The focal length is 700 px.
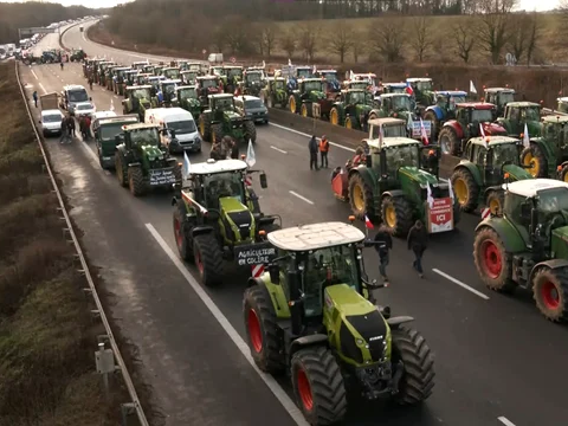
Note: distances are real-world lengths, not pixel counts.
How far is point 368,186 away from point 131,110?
1145 inches

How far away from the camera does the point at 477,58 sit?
6578 centimetres

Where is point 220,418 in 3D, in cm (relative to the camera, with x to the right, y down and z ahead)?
(-96, 312, 1069)

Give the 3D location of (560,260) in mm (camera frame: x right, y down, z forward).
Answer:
(5285, 918, 13023)

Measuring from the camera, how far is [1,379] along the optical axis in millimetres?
14117

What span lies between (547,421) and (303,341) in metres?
3.79

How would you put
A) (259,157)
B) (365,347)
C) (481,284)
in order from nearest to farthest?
(365,347) → (481,284) → (259,157)

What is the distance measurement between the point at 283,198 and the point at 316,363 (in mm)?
14761

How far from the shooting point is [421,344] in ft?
32.4

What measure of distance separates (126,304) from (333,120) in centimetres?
2396

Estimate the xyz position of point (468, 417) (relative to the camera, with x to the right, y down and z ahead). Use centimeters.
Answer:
(275, 306, 1028)

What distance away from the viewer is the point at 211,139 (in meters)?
36.2

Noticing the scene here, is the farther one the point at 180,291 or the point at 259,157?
the point at 259,157

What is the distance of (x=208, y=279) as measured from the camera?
15911 millimetres

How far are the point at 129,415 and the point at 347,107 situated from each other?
28.2 meters

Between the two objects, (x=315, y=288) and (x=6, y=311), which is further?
(x=6, y=311)

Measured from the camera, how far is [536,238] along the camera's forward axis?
44.9 feet

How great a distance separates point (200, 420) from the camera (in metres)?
10.7

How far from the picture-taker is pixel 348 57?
256 feet

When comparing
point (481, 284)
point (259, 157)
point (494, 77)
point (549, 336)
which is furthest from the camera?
point (494, 77)

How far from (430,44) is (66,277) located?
58.3 meters

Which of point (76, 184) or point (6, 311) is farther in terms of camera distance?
point (76, 184)

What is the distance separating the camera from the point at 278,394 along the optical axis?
11214 millimetres
